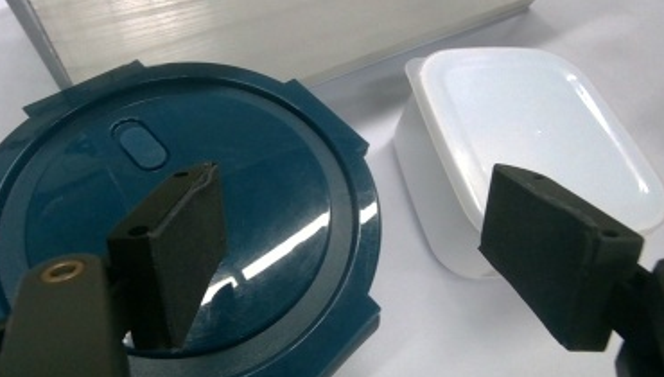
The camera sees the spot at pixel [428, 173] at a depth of 8.5 inches.
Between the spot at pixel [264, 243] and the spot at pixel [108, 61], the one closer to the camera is the spot at pixel [264, 243].
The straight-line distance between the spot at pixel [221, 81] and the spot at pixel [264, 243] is 3.1 inches.
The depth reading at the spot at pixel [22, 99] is 9.1 inches.
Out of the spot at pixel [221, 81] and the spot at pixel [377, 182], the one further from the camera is the spot at pixel [377, 182].
